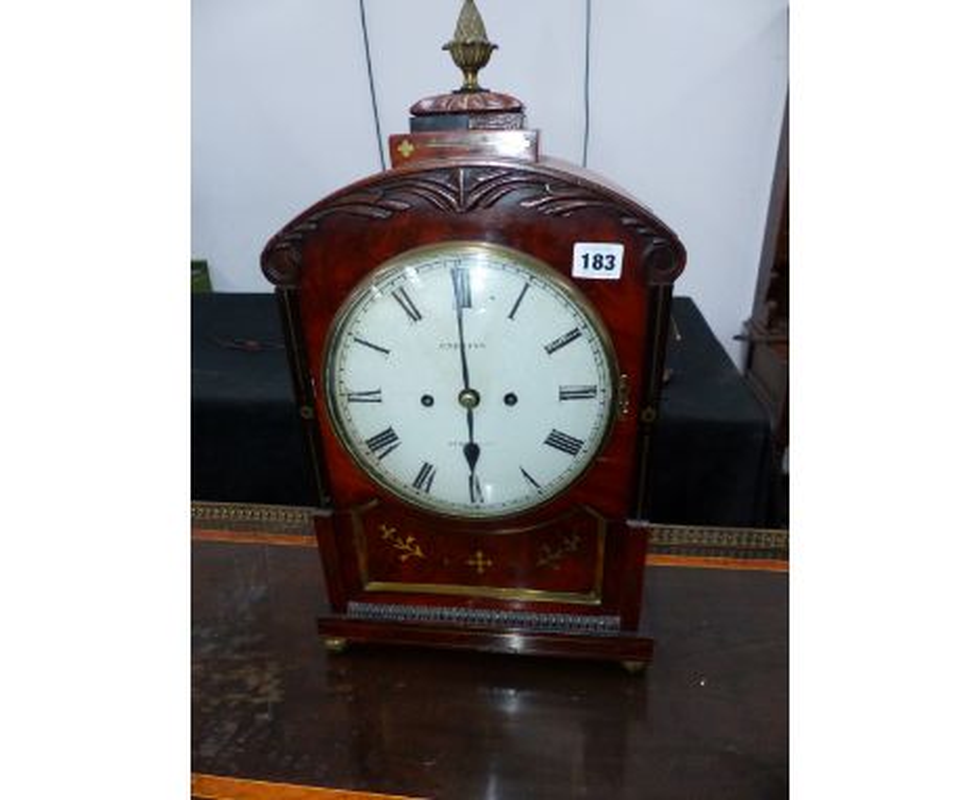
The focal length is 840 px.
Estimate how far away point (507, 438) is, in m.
0.648
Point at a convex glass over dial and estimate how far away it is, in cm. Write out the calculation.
Pixel: (470, 380)
Endpoints: (331, 331), (608, 426)
Size in pixels = sqrt((608 - 331)^2 + (426 - 331)^2) = 293 px
Physical size ≈ 21.9 cm
Distance from the camera = focal length * physical size / size in pixels = 840 * 21.9 / 293 = 62.8 cm
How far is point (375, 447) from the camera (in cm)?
66.1
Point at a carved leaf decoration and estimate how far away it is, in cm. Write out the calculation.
Pixel: (463, 200)
Endpoints: (271, 241), (656, 229)
Size in pixels = sqrt((656 - 271)^2 + (241 - 229)^2) = 385 px
Physical size ≈ 26.7 cm
Distance from the camera = focal length * physical size / size in pixels = 840 * 26.7 / 385 = 58.3 cm
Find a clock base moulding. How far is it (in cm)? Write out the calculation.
Pixel: (486, 641)
Endpoints: (319, 629), (650, 650)
Size in pixels = sqrt((650 - 319)^2 + (650 - 629)^2) = 332 px
Physical size ≈ 27.7 cm
Distance from the camera = focal length * physical size / size in pixels = 840 * 27.7 / 332 = 70.1 cm
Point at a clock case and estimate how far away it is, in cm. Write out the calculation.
Pixel: (518, 553)
Endpoints: (459, 135), (501, 650)
Size in pixels = sqrt((501 - 459)^2 + (650 - 135)^2) = 517 px
Physical size ≈ 40.9 cm
Distance from the camera = focal length * physical size / size in pixels = 840 * 40.9 / 517 = 66.5 cm
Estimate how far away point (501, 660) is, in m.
0.715
